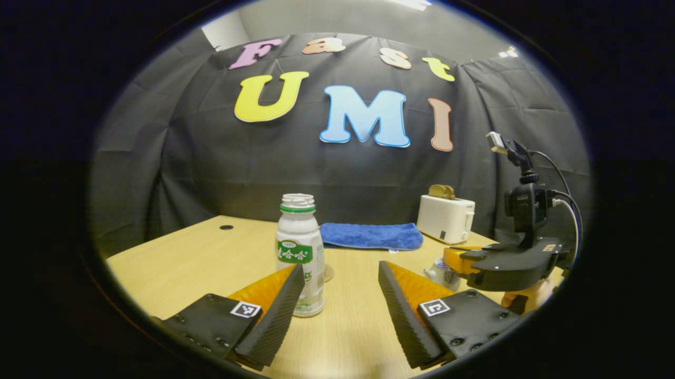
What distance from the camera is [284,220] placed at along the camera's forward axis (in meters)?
0.181

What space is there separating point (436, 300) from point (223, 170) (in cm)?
79.7

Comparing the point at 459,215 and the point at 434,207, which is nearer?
the point at 459,215

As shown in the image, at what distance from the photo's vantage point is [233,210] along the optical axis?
2.068 feet

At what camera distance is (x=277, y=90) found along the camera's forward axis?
0.597m

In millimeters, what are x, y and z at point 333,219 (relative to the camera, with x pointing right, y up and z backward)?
(-20, -123, -649)

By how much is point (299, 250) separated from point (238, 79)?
3.227 ft

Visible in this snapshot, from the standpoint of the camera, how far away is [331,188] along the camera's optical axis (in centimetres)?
64.3

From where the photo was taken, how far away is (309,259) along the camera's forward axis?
178 millimetres

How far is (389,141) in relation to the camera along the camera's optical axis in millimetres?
640

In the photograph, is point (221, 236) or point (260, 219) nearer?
point (221, 236)

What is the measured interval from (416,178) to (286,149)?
0.552 meters

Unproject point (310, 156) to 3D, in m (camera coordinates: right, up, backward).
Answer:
(-0.109, 0.155, -0.630)

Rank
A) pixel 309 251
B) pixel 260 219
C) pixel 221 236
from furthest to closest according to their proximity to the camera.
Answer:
pixel 260 219, pixel 221 236, pixel 309 251

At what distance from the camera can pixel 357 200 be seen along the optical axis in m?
0.654

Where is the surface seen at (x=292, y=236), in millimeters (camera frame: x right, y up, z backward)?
(-50, -55, -175)

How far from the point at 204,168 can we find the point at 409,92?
1.066 metres

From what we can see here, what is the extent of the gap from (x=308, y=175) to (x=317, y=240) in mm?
475

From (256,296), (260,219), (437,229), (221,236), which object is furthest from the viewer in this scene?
(260,219)

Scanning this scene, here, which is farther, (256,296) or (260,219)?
(260,219)

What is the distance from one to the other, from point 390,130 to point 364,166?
210 millimetres

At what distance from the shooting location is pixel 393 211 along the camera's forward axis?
670 mm

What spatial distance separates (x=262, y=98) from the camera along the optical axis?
0.594 m
